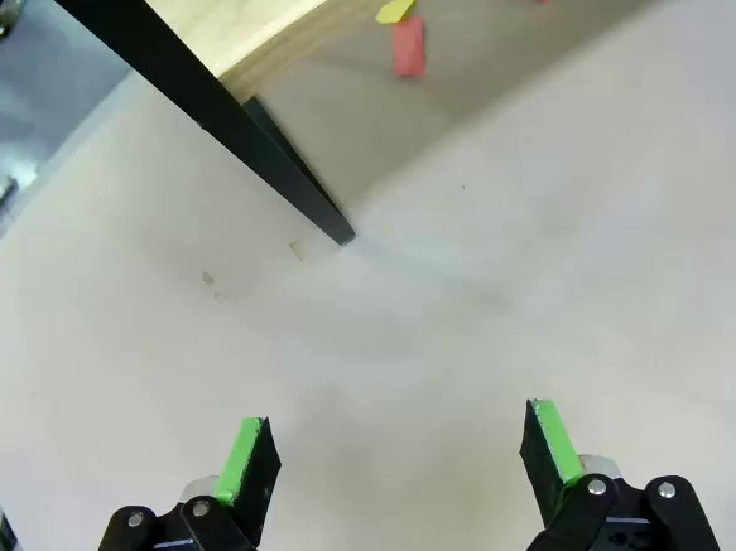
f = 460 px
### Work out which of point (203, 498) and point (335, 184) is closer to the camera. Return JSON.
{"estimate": "point (203, 498)"}

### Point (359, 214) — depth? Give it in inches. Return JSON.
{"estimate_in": 10.1}

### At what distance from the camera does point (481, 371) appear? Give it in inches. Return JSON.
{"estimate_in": 9.1}

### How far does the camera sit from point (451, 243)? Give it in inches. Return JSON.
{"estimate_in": 9.6}

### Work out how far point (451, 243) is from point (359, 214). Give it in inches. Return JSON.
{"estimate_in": 2.1}

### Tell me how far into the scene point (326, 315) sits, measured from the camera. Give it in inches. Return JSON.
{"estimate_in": 9.8}

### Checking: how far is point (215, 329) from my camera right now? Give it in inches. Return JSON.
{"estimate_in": 10.3}

